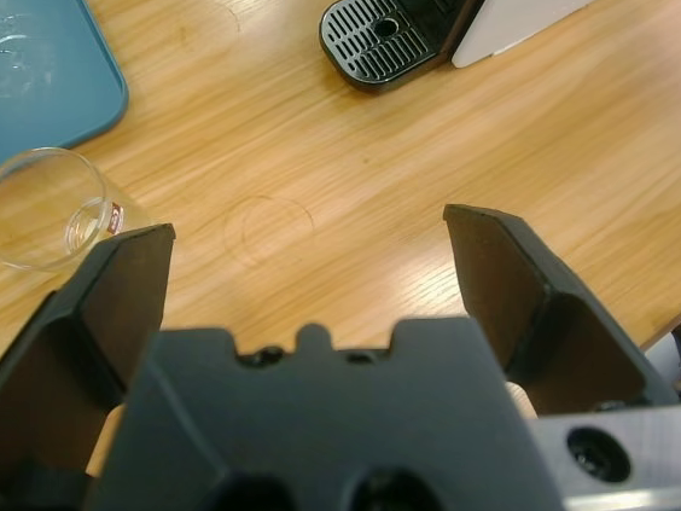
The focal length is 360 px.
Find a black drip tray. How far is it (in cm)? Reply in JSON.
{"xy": [370, 38], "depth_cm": 29.8}
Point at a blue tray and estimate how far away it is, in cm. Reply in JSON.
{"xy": [18, 74], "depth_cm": 30.7}
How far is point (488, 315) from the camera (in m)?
0.097
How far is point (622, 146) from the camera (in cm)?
31.5
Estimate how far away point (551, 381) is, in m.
0.079
